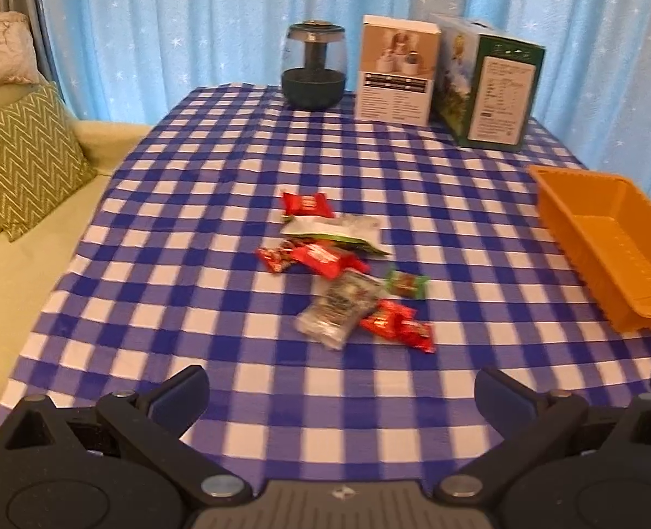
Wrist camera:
Input: How far away from the viewer does the point at (204, 468) sit?
Output: From the look of it, the point at (204, 468) is 6.4 centimeters from the camera.
Input: How long would a straight line from the point at (204, 468) to the point at (336, 509) be?
Output: The 3D distance between the point at (204, 468) and the point at (336, 509) comes to 2.5 centimeters.
Input: Find how much deeper the point at (650, 45) is than the point at (154, 281) in this image.
Output: The depth of the point at (650, 45) minus the depth of the point at (154, 281) comes out to 24.2 centimeters.
